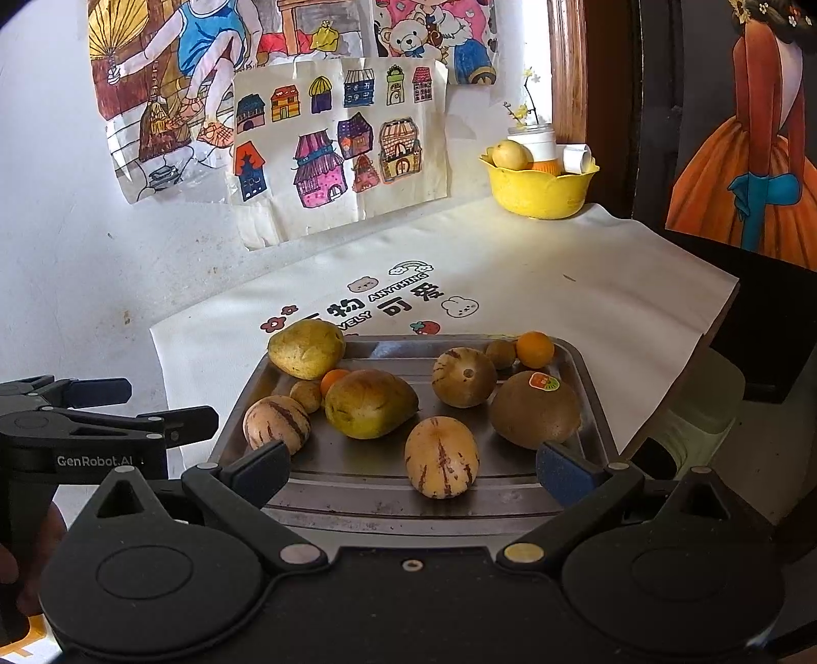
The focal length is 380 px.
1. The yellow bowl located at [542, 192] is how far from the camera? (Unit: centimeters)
54.3
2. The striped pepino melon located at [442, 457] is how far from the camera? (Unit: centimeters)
22.0
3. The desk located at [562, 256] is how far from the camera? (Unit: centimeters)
50.5
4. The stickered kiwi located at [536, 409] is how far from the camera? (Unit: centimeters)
24.6
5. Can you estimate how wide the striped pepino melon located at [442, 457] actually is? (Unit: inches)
1.8
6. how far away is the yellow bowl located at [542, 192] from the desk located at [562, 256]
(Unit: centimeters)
12.2
